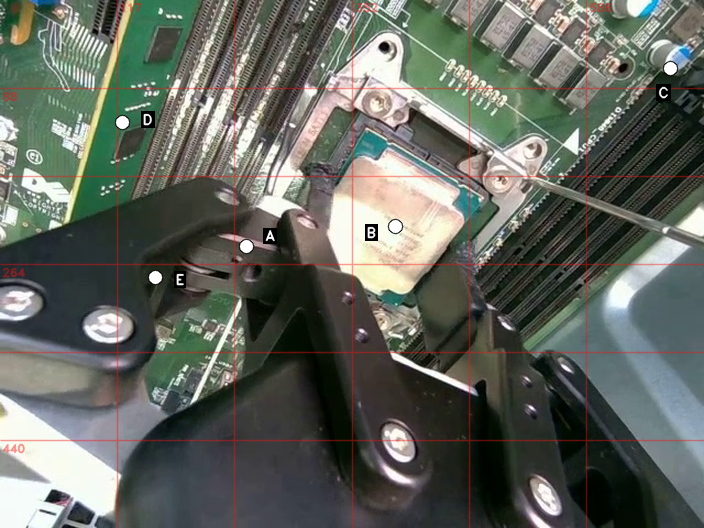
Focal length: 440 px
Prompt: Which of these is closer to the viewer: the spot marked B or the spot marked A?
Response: the spot marked A

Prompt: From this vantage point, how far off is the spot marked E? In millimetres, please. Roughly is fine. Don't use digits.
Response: eighty-four millimetres

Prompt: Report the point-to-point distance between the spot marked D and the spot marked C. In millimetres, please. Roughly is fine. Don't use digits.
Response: one hundred forty-eight millimetres

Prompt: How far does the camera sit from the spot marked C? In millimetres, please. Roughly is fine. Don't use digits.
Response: one hundred eighteen millimetres

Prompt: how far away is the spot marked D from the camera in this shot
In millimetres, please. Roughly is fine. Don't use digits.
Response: one hundred fourteen millimetres

